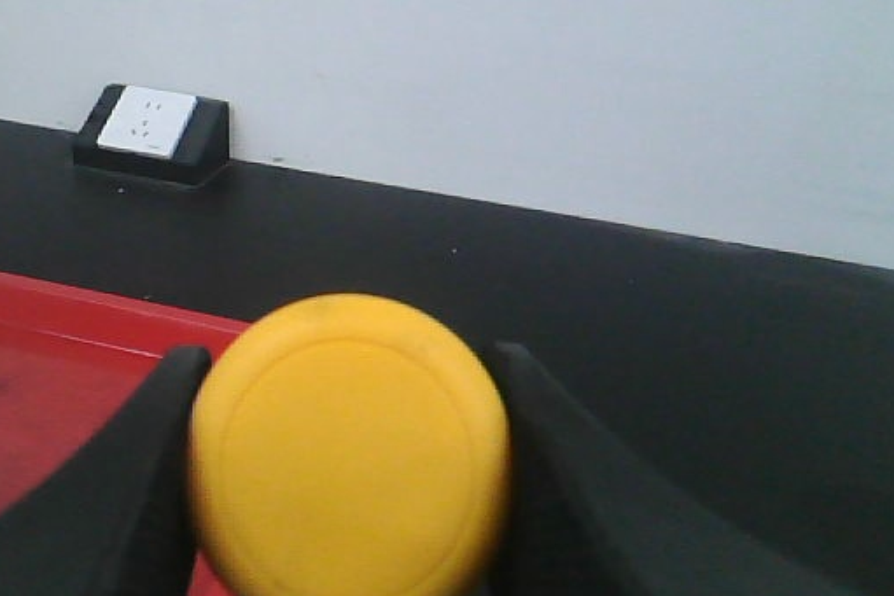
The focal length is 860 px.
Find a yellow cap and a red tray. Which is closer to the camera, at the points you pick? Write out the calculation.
Yellow cap: pixel (350, 430), depth ≈ 9.4 cm
Red tray: pixel (16, 366), depth ≈ 60.5 cm
Comparison: 9.4 < 60.5
Closer to the camera: yellow cap
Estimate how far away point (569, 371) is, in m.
0.645
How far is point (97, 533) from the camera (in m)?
0.076
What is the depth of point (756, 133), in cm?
82.0
